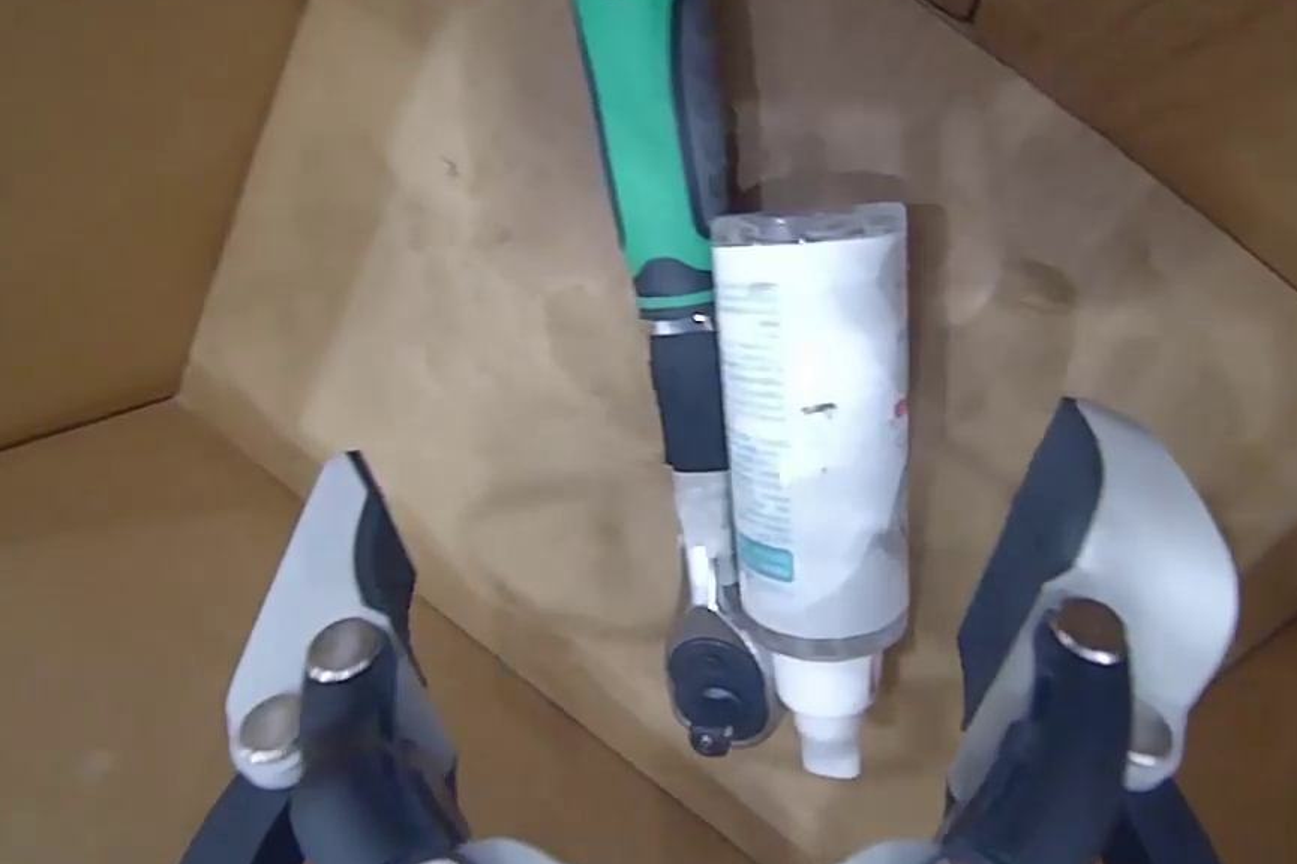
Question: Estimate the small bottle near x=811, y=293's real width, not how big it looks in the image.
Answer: 3.9cm

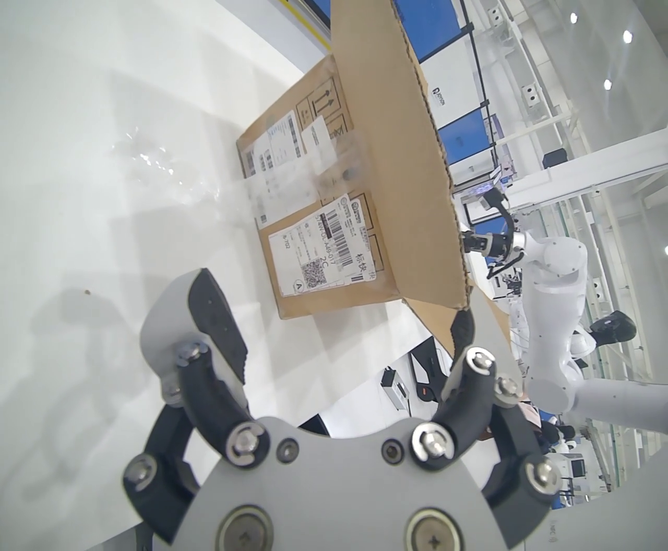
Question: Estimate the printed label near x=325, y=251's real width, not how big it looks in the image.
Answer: 7.6cm

